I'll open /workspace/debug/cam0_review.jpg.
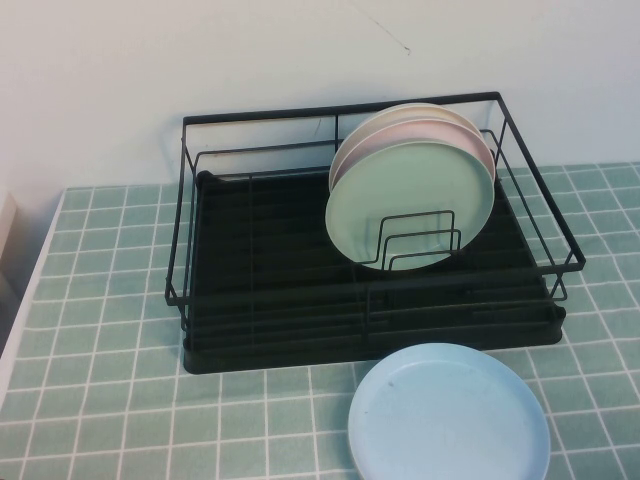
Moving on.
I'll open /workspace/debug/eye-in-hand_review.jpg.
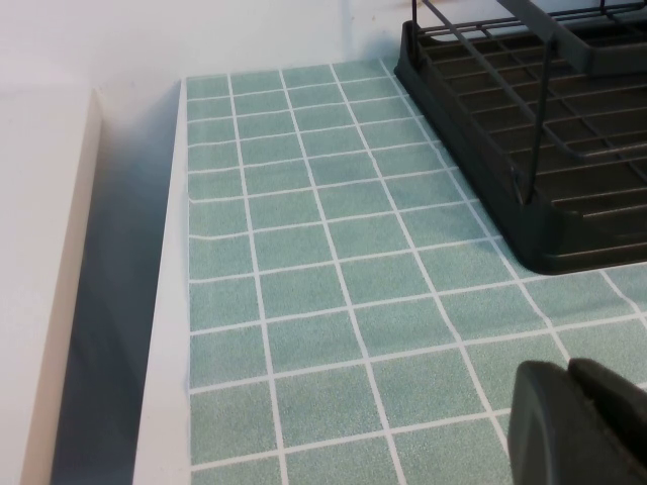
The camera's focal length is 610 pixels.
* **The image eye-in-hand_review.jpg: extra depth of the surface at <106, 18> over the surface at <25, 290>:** 18.7cm
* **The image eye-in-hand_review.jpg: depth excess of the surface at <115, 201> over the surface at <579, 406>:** 59.8cm
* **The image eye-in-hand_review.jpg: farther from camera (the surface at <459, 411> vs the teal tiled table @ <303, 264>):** the teal tiled table @ <303, 264>
